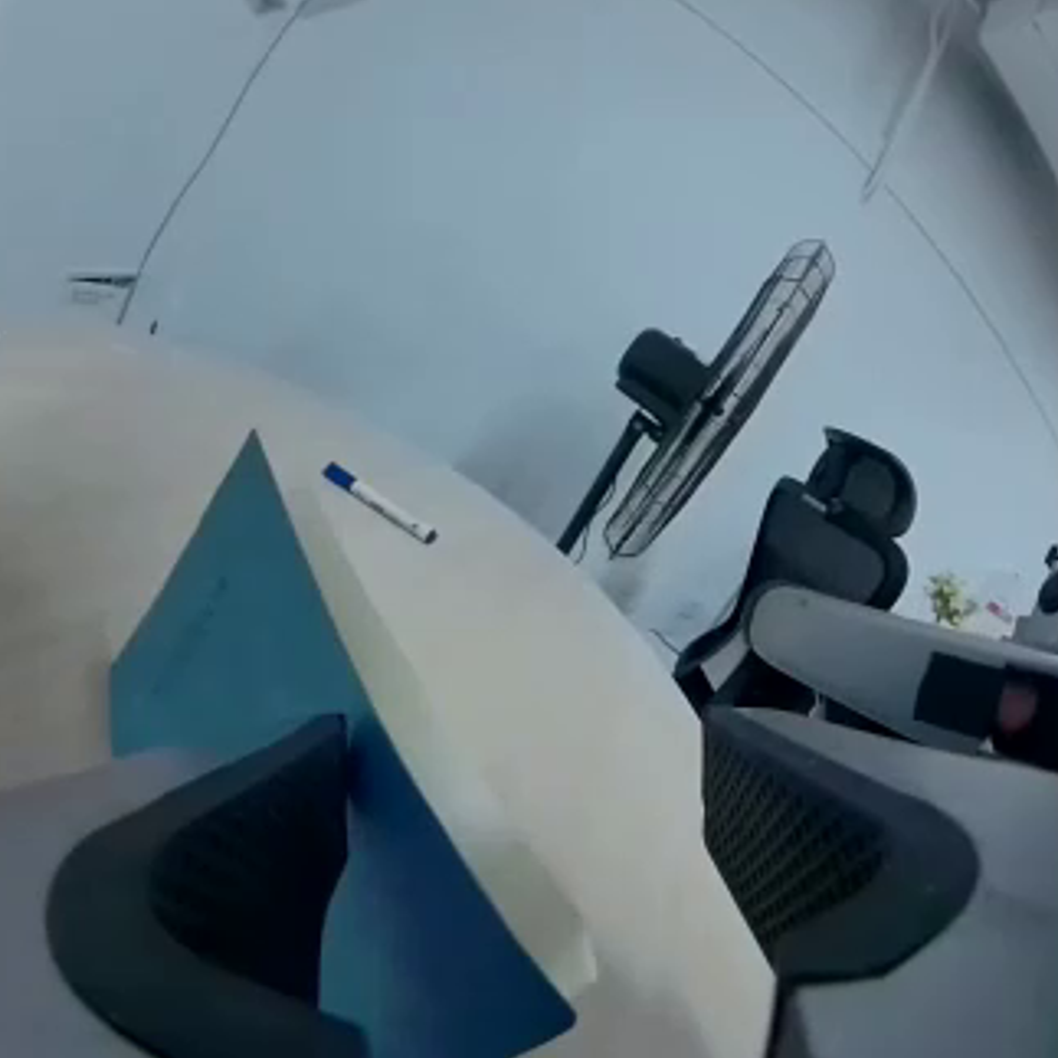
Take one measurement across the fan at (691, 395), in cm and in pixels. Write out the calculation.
Real size ≈ 28.5 cm
Edge pixels: (627, 355), (740, 427)
Size in the image = √((740 - 627)² + (427 - 355)²) = 134 px
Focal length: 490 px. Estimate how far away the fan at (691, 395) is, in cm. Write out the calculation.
Depth = focal length · real size / size in the image = 490 · 28.5 / 134 = 104.2 cm
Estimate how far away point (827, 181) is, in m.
1.497
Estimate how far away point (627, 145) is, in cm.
133.7
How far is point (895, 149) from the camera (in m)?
1.489
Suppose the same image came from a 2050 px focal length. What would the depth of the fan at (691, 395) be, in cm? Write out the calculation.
Depth = focal length · real size / size in the image = 2050 · 28.5 / 134 = 436.0 cm
